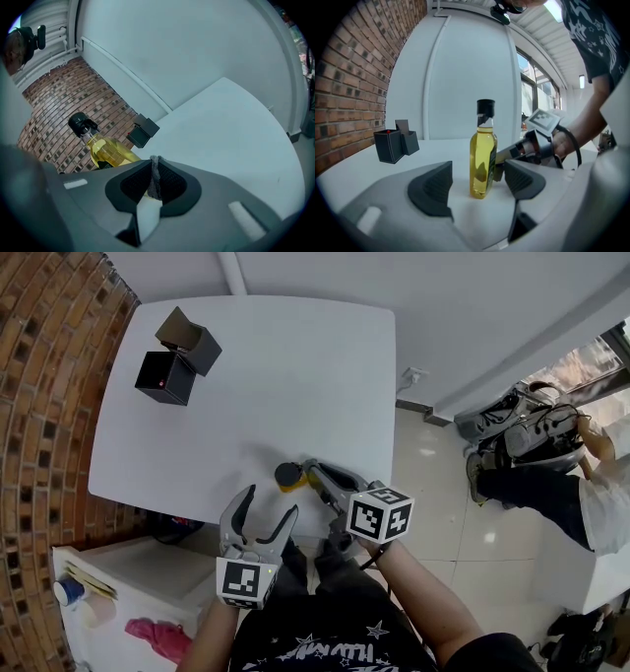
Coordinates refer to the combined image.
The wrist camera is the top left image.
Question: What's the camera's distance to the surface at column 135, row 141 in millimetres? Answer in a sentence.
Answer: Measured from the camera, the surface at column 135, row 141 is 410 mm away.

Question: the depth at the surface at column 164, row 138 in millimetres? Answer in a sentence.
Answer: The camera's distance to the surface at column 164, row 138 comes out to 299 mm.

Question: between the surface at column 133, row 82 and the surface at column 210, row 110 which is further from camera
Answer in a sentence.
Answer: Of the surface at column 133, row 82 and the surface at column 210, row 110, the one sitting further away is the surface at column 133, row 82.

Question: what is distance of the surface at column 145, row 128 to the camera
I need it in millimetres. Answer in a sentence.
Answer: Relative to the camera, the surface at column 145, row 128 sits at a depth of 438 mm.

